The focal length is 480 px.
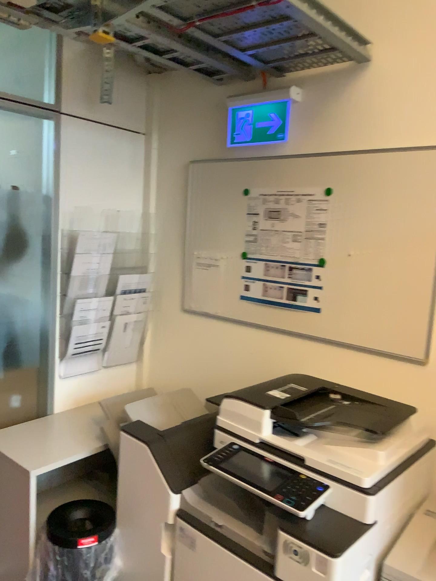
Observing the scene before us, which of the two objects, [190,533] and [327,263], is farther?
[327,263]

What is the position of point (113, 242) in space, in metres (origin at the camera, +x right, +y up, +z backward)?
(-0.53, 0.21, -2.46)

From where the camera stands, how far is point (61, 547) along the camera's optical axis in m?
1.75

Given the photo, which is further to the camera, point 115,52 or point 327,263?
point 115,52

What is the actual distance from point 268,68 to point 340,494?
1.57 m

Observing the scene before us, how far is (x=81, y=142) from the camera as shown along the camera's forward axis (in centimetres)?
228

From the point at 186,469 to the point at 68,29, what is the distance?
155cm

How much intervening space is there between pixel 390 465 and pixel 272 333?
2.54 ft

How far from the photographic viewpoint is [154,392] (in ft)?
8.31

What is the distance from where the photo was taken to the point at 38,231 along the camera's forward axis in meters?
2.22

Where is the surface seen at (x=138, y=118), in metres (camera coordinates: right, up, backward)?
(-0.40, 0.85, -2.46)

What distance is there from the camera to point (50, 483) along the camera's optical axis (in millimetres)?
2217

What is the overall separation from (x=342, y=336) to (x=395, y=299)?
10.2 inches

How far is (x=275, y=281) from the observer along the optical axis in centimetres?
207

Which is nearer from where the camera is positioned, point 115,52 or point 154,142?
point 115,52

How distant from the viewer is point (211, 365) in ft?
7.71

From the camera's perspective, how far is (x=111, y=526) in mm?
1964

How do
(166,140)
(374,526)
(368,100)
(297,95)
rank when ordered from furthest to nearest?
(166,140), (297,95), (368,100), (374,526)

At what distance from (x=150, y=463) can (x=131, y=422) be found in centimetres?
22

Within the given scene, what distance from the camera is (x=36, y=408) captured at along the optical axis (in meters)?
2.32

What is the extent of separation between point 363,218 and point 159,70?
4.41 ft

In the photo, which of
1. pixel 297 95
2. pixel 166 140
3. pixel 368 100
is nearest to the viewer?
pixel 368 100

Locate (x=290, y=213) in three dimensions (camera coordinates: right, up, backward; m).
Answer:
(0.30, 0.29, -2.00)
